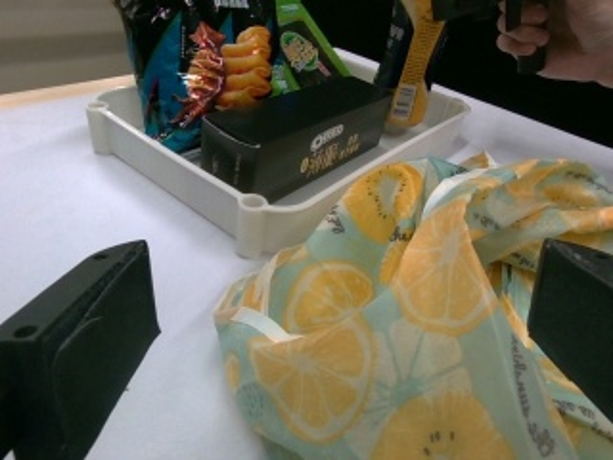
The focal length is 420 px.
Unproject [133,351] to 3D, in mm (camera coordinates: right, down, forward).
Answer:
(-35, 24, 82)

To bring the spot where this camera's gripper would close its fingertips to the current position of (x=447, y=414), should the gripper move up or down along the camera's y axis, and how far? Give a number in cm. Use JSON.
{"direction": "down", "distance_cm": 3.8}

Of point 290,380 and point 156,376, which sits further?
point 156,376

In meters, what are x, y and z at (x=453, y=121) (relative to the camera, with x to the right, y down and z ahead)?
(0.140, -0.104, 0.399)

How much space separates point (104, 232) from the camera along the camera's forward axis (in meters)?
0.249

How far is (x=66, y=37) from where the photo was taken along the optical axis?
134.4cm

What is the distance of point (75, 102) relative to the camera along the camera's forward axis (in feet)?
1.243

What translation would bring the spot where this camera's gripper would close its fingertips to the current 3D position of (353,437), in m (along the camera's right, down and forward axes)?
(0.006, 0.052, 0.004)

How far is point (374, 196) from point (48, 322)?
0.137m

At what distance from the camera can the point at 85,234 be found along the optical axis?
0.245 metres

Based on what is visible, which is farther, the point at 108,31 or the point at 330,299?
the point at 108,31

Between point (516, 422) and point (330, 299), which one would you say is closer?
point (516, 422)

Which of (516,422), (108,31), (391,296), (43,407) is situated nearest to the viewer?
(43,407)

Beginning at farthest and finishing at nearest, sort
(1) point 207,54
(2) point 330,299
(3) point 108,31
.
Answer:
1. (3) point 108,31
2. (1) point 207,54
3. (2) point 330,299

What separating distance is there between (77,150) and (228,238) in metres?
0.153

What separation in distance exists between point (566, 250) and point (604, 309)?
1.5cm

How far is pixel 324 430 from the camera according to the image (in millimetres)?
125

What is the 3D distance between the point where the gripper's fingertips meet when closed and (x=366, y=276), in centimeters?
6.2

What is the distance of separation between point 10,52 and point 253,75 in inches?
52.82

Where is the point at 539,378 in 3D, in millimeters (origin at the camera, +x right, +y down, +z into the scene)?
(52, 33, 93)

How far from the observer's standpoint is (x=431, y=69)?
38.6 cm

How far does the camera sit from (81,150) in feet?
1.038

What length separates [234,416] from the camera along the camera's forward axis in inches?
6.89

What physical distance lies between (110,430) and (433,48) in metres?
0.372

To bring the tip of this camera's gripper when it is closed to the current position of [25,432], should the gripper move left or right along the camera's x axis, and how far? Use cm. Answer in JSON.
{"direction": "left", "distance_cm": 4.8}

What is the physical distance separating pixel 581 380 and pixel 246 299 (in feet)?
0.437

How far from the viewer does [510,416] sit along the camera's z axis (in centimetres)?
9.0
